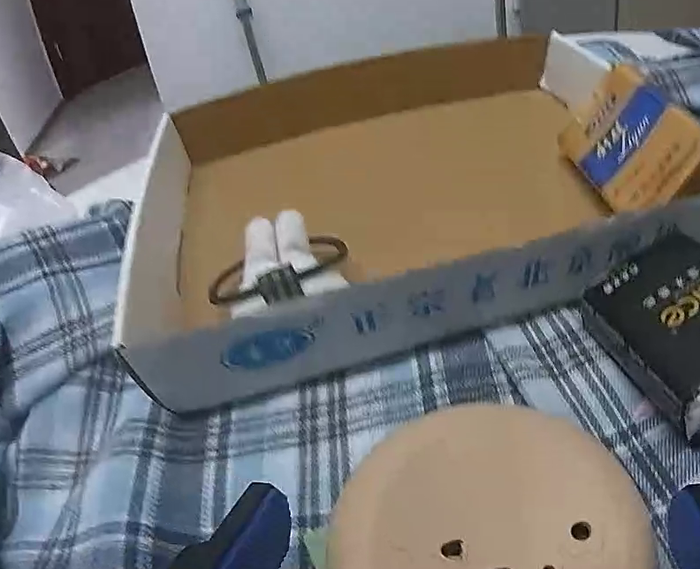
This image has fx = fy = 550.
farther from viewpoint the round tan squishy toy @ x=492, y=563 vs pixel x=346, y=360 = pixel x=346, y=360
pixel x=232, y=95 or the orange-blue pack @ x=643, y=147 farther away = pixel x=232, y=95
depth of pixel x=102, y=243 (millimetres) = 252
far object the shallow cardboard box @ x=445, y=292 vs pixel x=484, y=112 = pixel x=484, y=112
